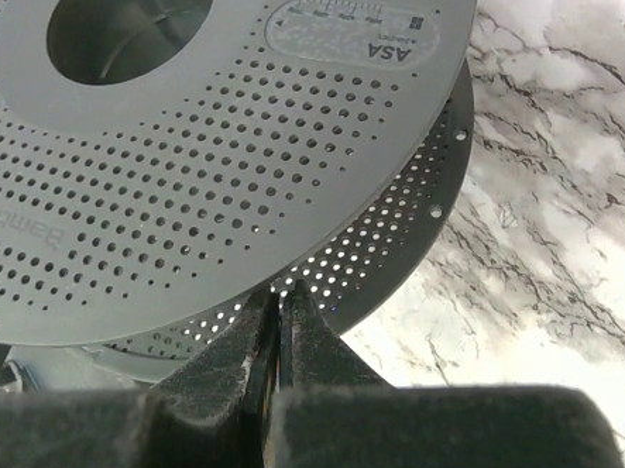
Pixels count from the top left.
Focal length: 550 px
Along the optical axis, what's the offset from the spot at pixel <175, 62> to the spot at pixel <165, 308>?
-1 inch
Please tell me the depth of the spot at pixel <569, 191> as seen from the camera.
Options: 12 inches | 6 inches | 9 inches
9 inches
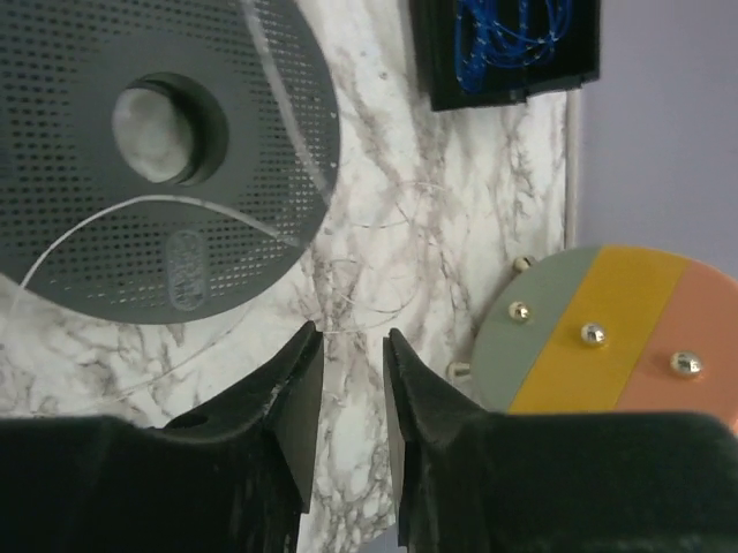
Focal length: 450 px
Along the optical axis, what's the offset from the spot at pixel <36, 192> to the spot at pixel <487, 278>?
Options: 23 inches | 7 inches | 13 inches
13 inches
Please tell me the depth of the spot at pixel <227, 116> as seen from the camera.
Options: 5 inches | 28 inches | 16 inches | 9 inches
9 inches
